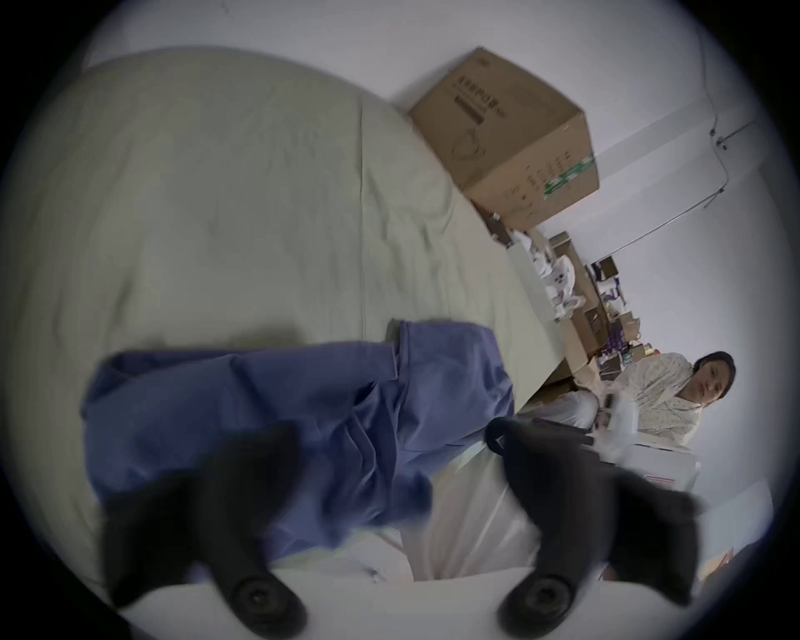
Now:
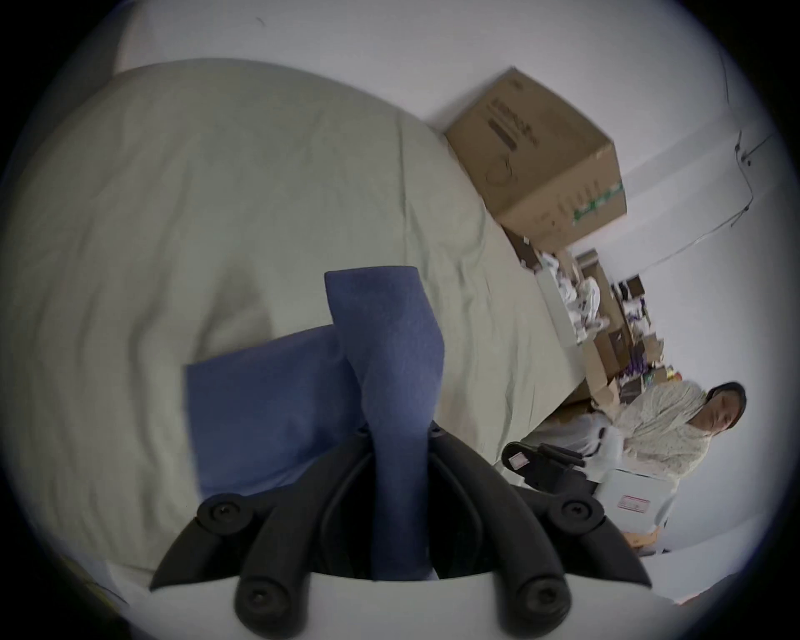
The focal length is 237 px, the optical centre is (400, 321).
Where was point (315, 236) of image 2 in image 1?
[253, 192]
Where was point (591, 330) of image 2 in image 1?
[567, 307]
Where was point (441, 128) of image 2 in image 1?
[405, 108]
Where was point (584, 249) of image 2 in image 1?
[556, 231]
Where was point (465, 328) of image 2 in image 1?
[434, 295]
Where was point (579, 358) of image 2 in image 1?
[559, 334]
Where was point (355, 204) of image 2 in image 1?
[304, 164]
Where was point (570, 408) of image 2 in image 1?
[552, 387]
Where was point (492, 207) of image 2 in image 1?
[460, 180]
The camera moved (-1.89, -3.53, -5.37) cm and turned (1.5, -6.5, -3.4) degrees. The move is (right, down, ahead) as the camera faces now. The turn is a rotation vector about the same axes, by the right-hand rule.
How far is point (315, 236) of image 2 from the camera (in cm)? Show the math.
Match in image 1: (253, 192)
Lens distortion: too large to triangulate
Depth by eye ≈ 27.4 cm
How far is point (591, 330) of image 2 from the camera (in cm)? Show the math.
Match in image 1: (567, 307)
Lens distortion: too large to triangulate
Depth by eye ≈ 98.0 cm
